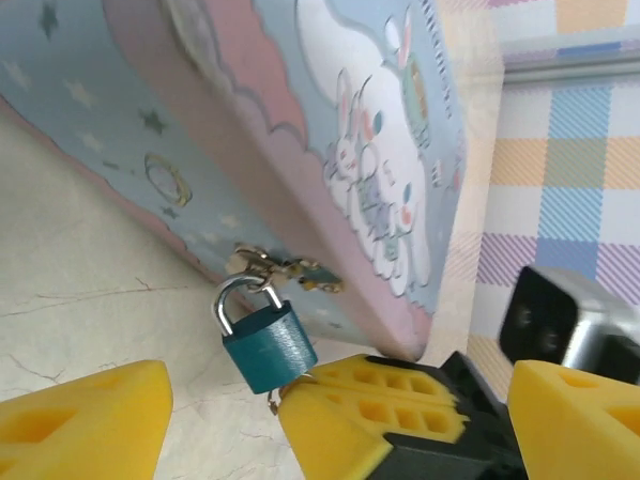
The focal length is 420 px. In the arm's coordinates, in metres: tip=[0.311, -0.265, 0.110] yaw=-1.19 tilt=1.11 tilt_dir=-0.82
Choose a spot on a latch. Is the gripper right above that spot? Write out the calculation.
Latch: at (290, 269)
Spot straight below the gripper: (88, 318)
Offset right in the picture ~ 0.026 m
Offset up in the picture ~ 0.017 m
Picture right, in the arm's axes = (cos(yaw), sin(yaw)) = (cos(-1.19), sin(-1.19)) = (0.372, -0.928)
Picture up, in the arm's axes = (-sin(yaw), cos(yaw)) = (0.928, 0.372)
Move = offset right * picture right + offset up * picture up = 0.026 * (0.372, -0.928) + 0.017 * (0.928, 0.372) = (0.025, -0.018) m
Goal = tip + move = (0.311, -0.265) + (0.025, -0.018) = (0.336, -0.283) m
Length of the move = sqrt(0.025**2 + (-0.018)**2) = 0.031 m
Lined up (within 0.02 m)? 0.031 >= 0.02, so no
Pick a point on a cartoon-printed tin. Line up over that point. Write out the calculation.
Cartoon-printed tin: at (322, 127)
Spot straight below the gripper: (88, 318)
Offset right in the picture ~ 0.014 m
Offset up in the picture ~ 0.057 m
Picture right, in the arm's axes = (cos(yaw), sin(yaw)) = (cos(-1.19), sin(-1.19)) = (0.372, -0.928)
Picture up, in the arm's axes = (-sin(yaw), cos(yaw)) = (0.928, 0.372)
Move = offset right * picture right + offset up * picture up = 0.014 * (0.372, -0.928) + 0.057 * (0.928, 0.372) = (0.058, 0.008) m
Goal = tip + move = (0.311, -0.265) + (0.058, 0.008) = (0.369, -0.257) m
Length of the move = sqrt(0.058**2 + 0.008**2) = 0.059 m
Already lined up (within 0.02 m)? 0.059 >= 0.02, so no
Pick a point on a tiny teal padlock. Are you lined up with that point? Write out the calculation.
Tiny teal padlock: at (269, 341)
Spot straight below the gripper: (88, 318)
Offset right in the picture ~ 0.024 m
Offset up in the picture ~ -0.007 m
Picture right, in the arm's axes = (cos(yaw), sin(yaw)) = (cos(-1.19), sin(-1.19)) = (0.372, -0.928)
Picture up, in the arm's axes = (-sin(yaw), cos(yaw)) = (0.928, 0.372)
Move = offset right * picture right + offset up * picture up = 0.024 * (0.372, -0.928) + (-0.007) * (0.928, 0.372) = (0.002, -0.025) m
Goal = tip + move = (0.311, -0.265) + (0.002, -0.025) = (0.313, -0.290) m
Length of the move = sqrt(0.002**2 + (-0.025)**2) = 0.025 m
Lined up (within 0.02 m)? 0.025 >= 0.02, so no
